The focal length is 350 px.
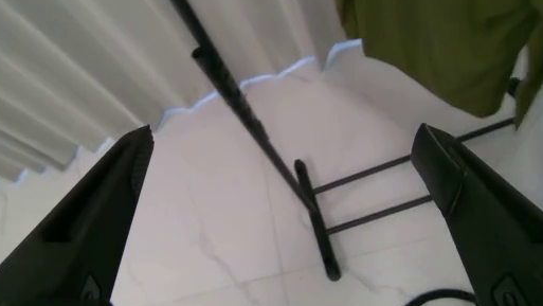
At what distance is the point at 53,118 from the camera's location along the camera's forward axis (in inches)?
56.33

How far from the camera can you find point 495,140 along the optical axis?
1075 mm

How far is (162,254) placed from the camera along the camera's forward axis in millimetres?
1266

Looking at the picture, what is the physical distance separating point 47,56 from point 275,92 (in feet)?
2.905

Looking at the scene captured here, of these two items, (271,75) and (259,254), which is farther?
(271,75)

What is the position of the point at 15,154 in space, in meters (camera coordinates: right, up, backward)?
(-1.204, -0.006, -1.540)

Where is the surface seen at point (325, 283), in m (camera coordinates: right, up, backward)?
(0.160, -0.390, -1.040)

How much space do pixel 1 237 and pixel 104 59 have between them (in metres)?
1.064

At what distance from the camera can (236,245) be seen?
3.910 feet

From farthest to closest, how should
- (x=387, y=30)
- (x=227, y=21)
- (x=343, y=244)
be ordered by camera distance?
(x=227, y=21), (x=343, y=244), (x=387, y=30)

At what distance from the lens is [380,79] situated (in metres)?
1.341

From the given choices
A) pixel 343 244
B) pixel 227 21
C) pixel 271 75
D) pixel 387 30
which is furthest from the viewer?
pixel 271 75

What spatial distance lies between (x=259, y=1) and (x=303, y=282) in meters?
0.965

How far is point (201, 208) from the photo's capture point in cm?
131.6

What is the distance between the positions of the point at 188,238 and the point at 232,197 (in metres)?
0.220

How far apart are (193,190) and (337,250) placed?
612 millimetres

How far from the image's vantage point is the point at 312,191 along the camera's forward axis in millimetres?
1181

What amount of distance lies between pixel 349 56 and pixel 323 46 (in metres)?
0.124

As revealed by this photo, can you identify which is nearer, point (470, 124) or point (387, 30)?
point (387, 30)

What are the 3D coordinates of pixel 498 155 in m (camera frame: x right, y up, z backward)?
(0.674, -0.006, -1.046)

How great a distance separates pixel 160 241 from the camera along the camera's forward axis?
1.298m

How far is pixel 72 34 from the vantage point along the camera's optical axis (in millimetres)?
1158
